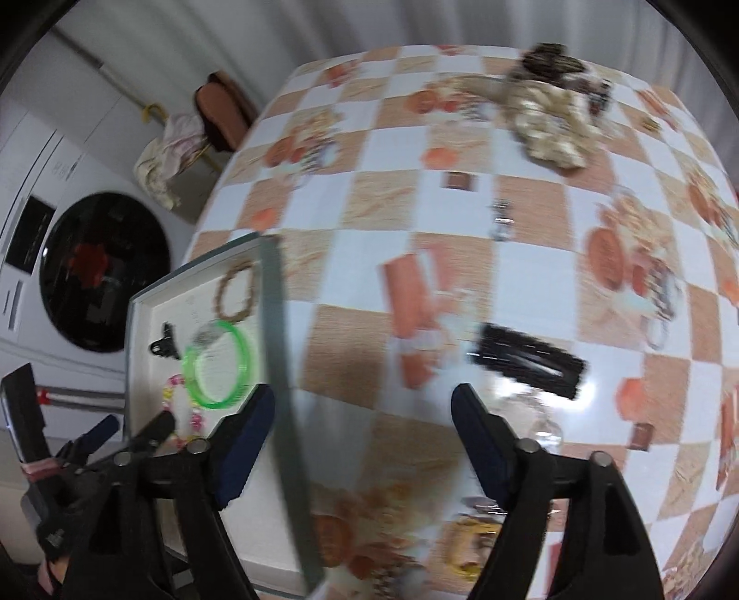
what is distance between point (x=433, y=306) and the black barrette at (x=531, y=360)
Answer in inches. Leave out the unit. 3.0
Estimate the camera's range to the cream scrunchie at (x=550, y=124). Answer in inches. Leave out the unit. 6.1
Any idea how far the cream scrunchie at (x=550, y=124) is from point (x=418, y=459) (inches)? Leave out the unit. 10.9
